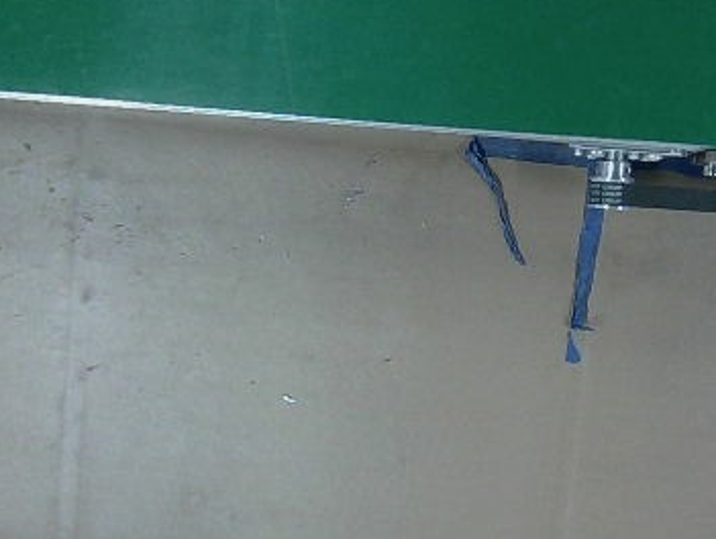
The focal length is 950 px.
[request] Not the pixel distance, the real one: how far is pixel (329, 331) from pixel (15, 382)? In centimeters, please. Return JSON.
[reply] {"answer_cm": 15.9}
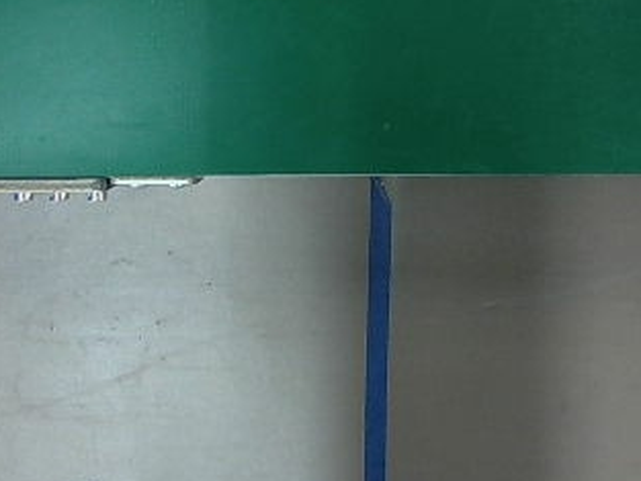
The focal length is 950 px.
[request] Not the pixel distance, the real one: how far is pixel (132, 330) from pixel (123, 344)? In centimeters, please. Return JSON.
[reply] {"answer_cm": 0.8}
